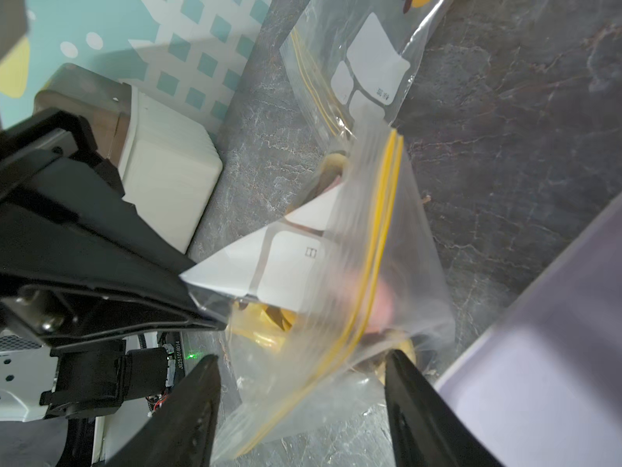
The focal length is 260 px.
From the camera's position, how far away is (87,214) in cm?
8.6

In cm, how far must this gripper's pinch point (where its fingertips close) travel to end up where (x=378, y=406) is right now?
10.1

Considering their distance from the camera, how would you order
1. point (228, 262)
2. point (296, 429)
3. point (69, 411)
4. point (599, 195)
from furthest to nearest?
point (69, 411)
point (296, 429)
point (599, 195)
point (228, 262)

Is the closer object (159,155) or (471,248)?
(471,248)

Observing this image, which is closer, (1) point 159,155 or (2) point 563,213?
(2) point 563,213

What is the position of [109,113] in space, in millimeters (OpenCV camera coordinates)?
(-240, -133, 296)

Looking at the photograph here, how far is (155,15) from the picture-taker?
39.1cm

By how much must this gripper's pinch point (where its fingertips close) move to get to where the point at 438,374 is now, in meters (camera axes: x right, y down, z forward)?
(0.073, 0.024, 0.052)

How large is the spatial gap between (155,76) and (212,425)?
0.526 metres

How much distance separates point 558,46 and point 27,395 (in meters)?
0.511

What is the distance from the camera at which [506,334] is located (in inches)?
5.07

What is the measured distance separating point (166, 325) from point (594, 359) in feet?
0.563

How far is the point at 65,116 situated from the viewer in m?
0.108

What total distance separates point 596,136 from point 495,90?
5.2 cm

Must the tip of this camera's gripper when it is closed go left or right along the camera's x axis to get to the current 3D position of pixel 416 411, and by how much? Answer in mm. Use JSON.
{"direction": "right", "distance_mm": 33}

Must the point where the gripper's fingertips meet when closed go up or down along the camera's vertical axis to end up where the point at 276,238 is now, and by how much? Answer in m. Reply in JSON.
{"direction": "up", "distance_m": 0.046}

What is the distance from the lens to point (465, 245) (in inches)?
5.88

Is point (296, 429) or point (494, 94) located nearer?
point (494, 94)

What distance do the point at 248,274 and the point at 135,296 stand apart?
41mm

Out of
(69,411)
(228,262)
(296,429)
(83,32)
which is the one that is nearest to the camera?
(228,262)

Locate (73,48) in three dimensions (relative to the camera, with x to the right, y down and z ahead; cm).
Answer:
(-35.6, -25.8, 36.4)

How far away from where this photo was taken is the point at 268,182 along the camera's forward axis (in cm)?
31.0

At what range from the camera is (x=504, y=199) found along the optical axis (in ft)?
0.461

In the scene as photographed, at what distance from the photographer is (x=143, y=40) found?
0.400 meters

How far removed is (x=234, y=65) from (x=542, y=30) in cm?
48.4

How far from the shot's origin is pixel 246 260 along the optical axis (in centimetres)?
9.5

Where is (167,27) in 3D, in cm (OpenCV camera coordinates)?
(-23.5, -31.5, 40.7)
